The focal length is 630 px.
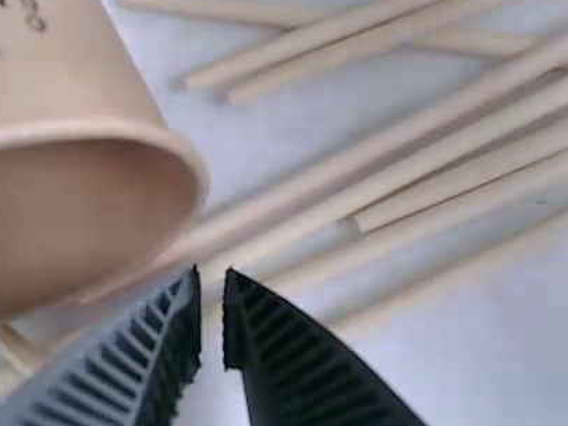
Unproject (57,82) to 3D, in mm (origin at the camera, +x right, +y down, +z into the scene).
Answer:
(-30, -17, 80)

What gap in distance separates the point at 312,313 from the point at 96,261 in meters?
0.048

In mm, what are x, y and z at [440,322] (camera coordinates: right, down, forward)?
(33, 23, 140)

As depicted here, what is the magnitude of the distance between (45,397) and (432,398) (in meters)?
0.083

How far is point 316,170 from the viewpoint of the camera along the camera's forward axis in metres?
0.144

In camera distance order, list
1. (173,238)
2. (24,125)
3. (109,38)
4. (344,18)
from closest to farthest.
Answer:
(24,125) < (109,38) < (173,238) < (344,18)

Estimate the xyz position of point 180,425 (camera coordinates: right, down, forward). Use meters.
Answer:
(-0.023, 0.046, 0.138)

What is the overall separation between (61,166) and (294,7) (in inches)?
2.61

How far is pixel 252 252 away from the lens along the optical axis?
0.142 metres

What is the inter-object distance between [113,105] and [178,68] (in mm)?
69

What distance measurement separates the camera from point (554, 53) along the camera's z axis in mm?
146

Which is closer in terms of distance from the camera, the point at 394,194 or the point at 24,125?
the point at 24,125

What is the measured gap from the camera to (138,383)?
0.309 feet

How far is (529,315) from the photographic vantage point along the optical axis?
0.140 m

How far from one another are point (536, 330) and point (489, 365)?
12mm

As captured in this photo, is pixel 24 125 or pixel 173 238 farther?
pixel 173 238

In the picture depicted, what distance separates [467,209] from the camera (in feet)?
0.468

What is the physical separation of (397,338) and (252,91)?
64 millimetres

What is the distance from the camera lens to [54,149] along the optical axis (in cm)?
13.6

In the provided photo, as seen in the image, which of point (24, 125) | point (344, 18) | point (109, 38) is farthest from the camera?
point (344, 18)

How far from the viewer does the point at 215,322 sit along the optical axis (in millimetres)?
140

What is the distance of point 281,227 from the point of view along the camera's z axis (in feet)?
0.469

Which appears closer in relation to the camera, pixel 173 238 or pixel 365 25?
pixel 173 238
